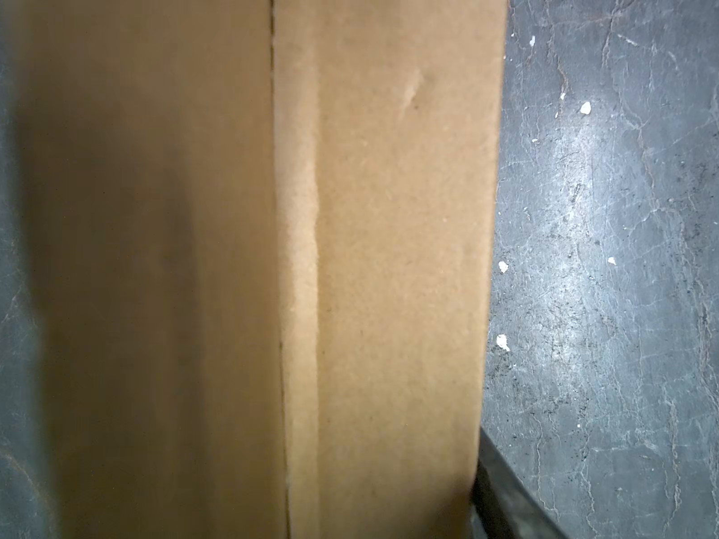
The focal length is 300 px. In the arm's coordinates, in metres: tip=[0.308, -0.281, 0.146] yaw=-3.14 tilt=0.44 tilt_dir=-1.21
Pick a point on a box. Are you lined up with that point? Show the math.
Box: at (368, 279)
Going straight down, the gripper lands at: (404, 317)
Offset right in the picture ≈ 0.003 m
Offset up in the picture ≈ 0.047 m
Picture right, in the arm's axes = (cos(yaw), sin(yaw)) = (cos(-3.14), sin(-3.14)) = (-1.000, -0.002)
Picture up, in the arm's axes = (-sin(yaw), cos(yaw)) = (0.002, -1.000)
Move = offset right × picture right + offset up × picture up = 0.003 × (-1.000, -0.002) + 0.047 × (0.002, -1.000) = (-0.003, -0.047) m
New position = tip + move = (0.308, -0.281) + (-0.003, -0.047) = (0.305, -0.328) m
Distance to move = √((-0.003)² + (-0.047)²) = 0.047 m
Lined up (within 0.02 m)? 0.047 ≥ 0.02, so no
